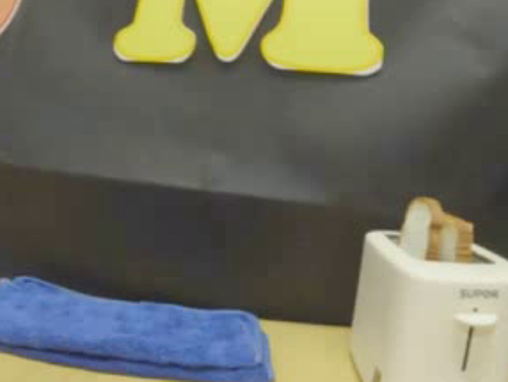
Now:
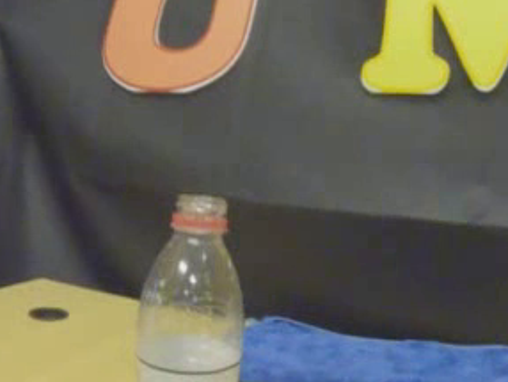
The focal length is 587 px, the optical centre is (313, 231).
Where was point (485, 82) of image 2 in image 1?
[228, 52]
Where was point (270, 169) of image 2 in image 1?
[27, 133]
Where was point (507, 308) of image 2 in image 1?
[242, 273]
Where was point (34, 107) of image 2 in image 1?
out of view
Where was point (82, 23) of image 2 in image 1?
out of view
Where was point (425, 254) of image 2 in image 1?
[163, 220]
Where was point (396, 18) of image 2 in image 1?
out of view
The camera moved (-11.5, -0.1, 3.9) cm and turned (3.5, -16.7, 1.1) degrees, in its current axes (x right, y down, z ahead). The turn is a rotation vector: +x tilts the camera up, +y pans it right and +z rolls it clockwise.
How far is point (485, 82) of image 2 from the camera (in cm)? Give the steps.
In image 1: (228, 52)
Lens distortion: too large to triangulate
Depth ≈ 67.9 cm
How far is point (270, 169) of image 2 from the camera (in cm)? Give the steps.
In image 1: (27, 133)
Lens distortion: too large to triangulate
Depth ≈ 80.2 cm
